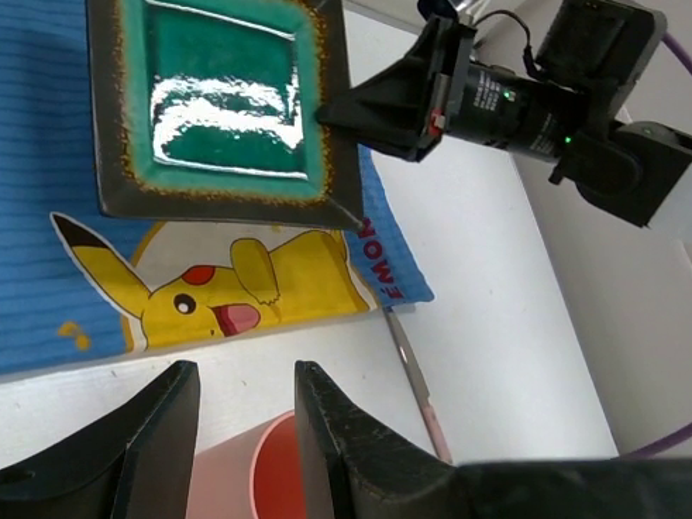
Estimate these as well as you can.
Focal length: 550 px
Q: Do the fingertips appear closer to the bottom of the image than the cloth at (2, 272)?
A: Yes.
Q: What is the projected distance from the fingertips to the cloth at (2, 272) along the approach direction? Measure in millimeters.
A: Looks like 157 millimeters.
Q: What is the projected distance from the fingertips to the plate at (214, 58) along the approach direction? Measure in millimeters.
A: Looks like 300 millimeters.
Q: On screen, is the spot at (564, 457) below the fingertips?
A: Yes.
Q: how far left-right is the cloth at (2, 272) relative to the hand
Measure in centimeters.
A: It's 16.1 centimeters left.
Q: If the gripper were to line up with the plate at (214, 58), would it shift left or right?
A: Going by the photo, left.
